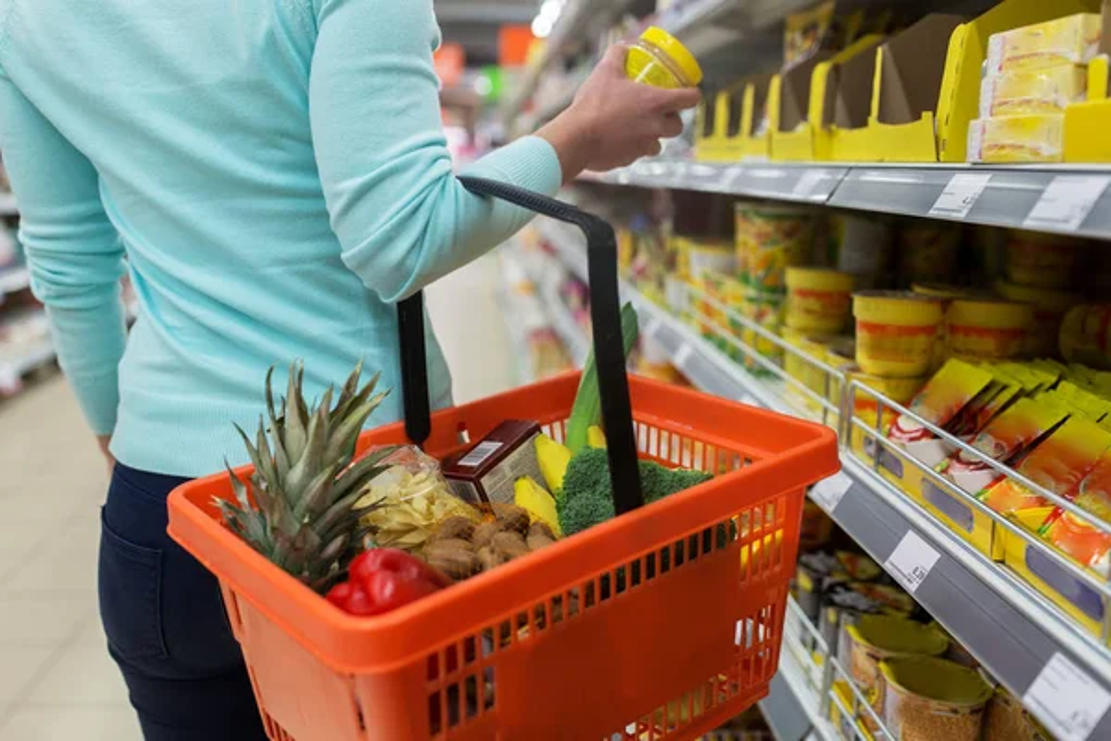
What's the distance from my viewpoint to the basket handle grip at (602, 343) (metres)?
0.932

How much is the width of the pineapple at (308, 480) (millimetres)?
115

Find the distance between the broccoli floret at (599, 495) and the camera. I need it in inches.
42.0

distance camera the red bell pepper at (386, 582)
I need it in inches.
35.4

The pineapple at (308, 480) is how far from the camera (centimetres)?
99.0

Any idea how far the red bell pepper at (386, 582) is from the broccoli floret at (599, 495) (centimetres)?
22.7

